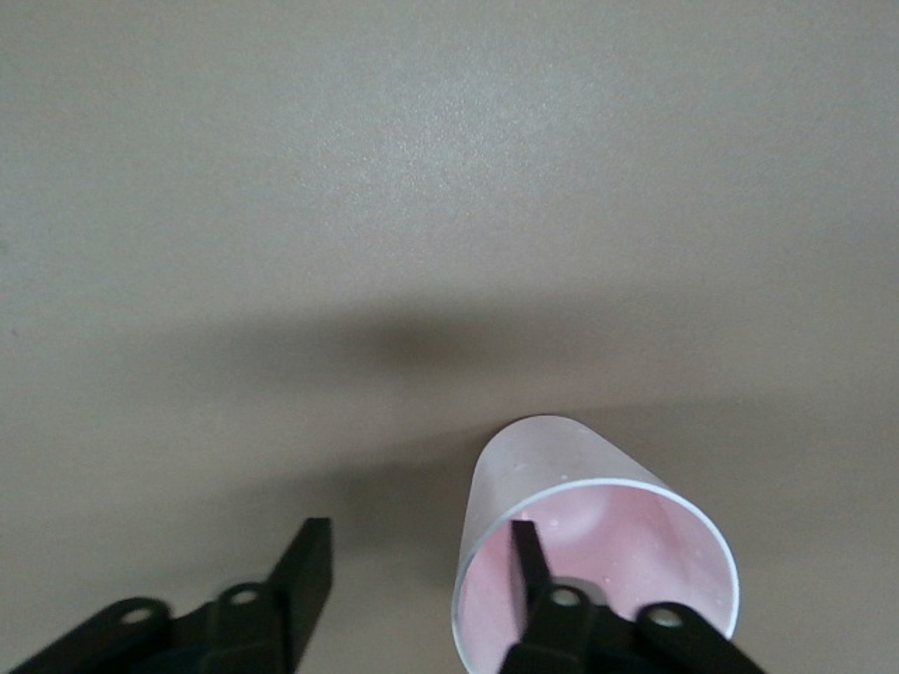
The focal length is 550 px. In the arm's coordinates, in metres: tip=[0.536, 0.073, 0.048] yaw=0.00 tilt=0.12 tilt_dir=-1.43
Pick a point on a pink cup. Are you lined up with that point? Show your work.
Pink cup: pixel (615, 530)
Going straight down, the gripper lands at: (425, 467)
Gap right in the picture ≈ 0.074 m
Gap up in the picture ≈ -0.021 m
Picture right, in the arm's axes = (cos(yaw), sin(yaw)) = (cos(0.00), sin(0.00)) = (1.000, 0.000)
Picture up, in the arm's axes = (-sin(yaw), cos(yaw)) = (0.000, 1.000)
Move = gap right * picture right + gap up * picture up = 0.074 * (1.000, 0.000) + (-0.021) * (0.000, 1.000) = (0.074, -0.021) m
Goal = tip + move = (0.536, 0.073) + (0.074, -0.021) = (0.610, 0.052) m
Length of the move = sqrt(0.074^2 + (-0.021)^2) = 0.077 m
Lined up (within 0.02 m)? 0.077 >= 0.02, so no
